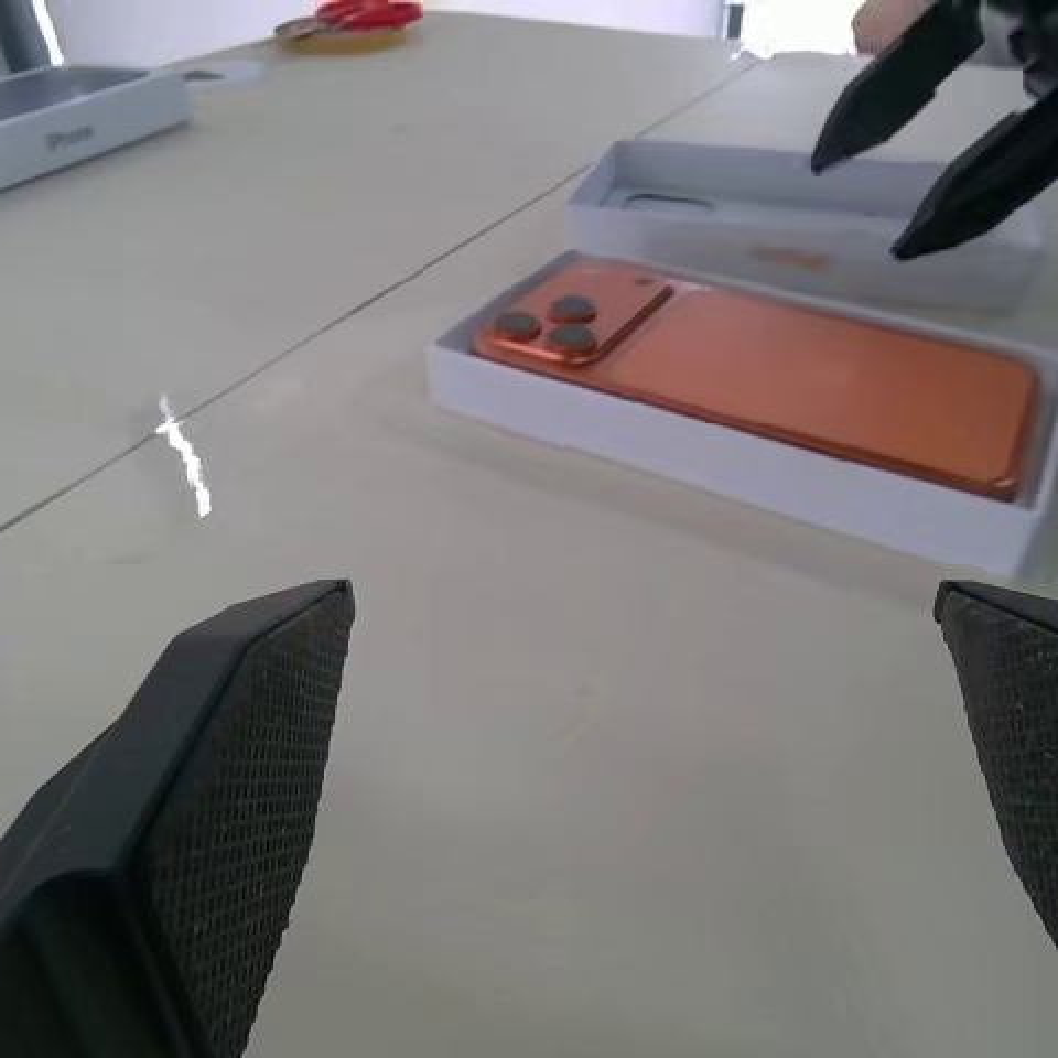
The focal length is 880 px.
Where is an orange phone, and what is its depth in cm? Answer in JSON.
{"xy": [933, 408], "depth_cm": 23.7}
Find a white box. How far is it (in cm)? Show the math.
Position in the image: (781, 252)
Edges: (572, 201), (1042, 245)
Size in pixels = sqrt((1042 - 572)^2 + (245 - 201)^2) = 472 px
Actual size ≈ 18.7 cm
Depth = focal length * actual size / size in pixels = 880 * 18.7 / 472 = 34.9 cm
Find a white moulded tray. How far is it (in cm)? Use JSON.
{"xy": [900, 512], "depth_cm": 21.7}
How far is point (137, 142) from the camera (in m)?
0.504
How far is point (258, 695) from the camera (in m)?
0.074
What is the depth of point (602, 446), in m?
0.252
